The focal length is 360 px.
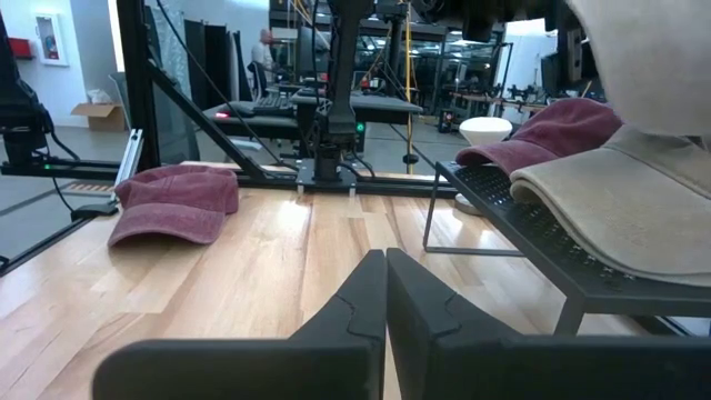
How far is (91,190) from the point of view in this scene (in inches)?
27.75

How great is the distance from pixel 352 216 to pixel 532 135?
0.322 metres

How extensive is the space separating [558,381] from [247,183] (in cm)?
75.7

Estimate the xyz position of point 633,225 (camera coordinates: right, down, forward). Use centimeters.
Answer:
(18.8, 1.5, 23.9)

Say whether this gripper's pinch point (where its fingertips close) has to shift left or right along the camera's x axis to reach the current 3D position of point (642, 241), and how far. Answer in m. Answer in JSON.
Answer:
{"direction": "right", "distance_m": 0.180}

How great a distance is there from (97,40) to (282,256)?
4653 mm

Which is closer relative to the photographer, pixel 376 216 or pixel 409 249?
pixel 409 249

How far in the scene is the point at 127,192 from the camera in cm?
53.8

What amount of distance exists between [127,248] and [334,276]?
283 millimetres

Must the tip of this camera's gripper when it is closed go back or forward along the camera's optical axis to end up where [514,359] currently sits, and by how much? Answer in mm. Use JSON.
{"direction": "back", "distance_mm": 69}

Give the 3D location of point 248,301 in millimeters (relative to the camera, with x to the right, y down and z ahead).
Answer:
(-115, 109, 394)

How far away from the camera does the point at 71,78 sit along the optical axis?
12.620ft

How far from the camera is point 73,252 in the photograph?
0.459 meters

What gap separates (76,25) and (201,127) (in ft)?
14.115

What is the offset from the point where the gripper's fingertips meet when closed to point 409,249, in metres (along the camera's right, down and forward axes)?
(0.074, 0.053, 0.433)

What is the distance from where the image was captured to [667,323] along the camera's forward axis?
1.314ft

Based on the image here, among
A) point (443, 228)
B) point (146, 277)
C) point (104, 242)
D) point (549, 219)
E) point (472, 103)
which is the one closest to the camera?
point (549, 219)

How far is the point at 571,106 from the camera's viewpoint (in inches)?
17.45

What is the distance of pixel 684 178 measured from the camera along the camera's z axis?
249mm

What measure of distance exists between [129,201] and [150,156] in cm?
21.7

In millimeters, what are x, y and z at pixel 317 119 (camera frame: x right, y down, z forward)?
(-72, -165, 721)

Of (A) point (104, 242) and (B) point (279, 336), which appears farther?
(A) point (104, 242)

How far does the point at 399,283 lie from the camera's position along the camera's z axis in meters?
0.084

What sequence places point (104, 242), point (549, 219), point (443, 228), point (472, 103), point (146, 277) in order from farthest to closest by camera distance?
point (472, 103) > point (443, 228) > point (104, 242) > point (146, 277) > point (549, 219)

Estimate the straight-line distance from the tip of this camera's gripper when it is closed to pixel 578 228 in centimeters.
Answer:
19.3

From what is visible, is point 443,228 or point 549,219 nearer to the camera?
point 549,219

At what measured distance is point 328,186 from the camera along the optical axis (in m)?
0.743
